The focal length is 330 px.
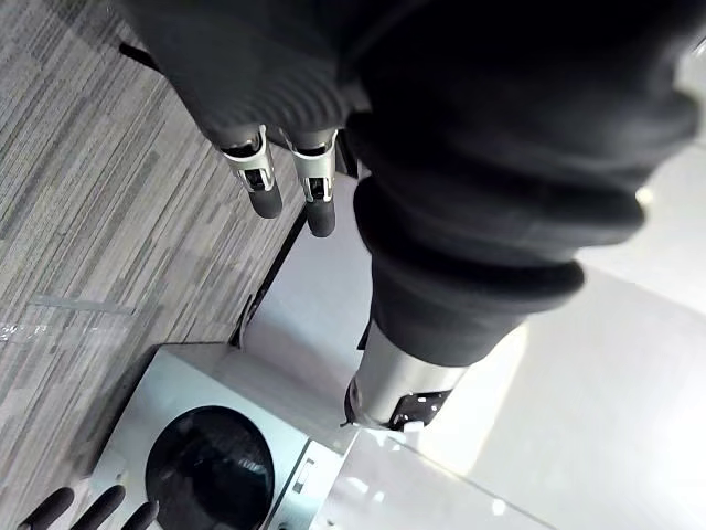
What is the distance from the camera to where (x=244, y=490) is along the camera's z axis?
40.71 inches

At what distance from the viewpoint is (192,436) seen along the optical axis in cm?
108.4

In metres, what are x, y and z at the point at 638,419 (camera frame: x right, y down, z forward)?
(1.049, 0.526, 1.274)

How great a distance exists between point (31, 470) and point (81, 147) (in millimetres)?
920

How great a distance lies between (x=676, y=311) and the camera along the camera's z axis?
130.4cm

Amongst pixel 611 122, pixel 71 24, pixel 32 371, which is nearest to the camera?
pixel 611 122

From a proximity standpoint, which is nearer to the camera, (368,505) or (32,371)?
(32,371)

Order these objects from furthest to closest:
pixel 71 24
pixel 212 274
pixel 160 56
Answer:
1. pixel 212 274
2. pixel 71 24
3. pixel 160 56

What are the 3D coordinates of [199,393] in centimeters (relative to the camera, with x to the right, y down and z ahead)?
(-53.7, 37.5, 110.9)

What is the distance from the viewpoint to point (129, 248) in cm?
90.0

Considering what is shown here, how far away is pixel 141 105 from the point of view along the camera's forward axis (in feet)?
2.498

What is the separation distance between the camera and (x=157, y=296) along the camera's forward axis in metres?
1.059

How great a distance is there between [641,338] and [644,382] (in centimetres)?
16.7

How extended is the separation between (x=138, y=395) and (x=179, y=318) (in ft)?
0.915

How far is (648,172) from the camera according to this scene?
0.212 feet

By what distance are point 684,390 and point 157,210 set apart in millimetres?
1917

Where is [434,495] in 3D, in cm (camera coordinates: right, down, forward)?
(27.9, 83.1, 130.3)

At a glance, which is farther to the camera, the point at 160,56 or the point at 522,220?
the point at 160,56

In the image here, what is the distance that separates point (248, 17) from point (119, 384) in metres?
1.326

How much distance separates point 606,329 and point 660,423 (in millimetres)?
385

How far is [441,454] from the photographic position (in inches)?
52.33

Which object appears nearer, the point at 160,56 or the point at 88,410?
the point at 160,56

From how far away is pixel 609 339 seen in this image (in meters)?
1.321
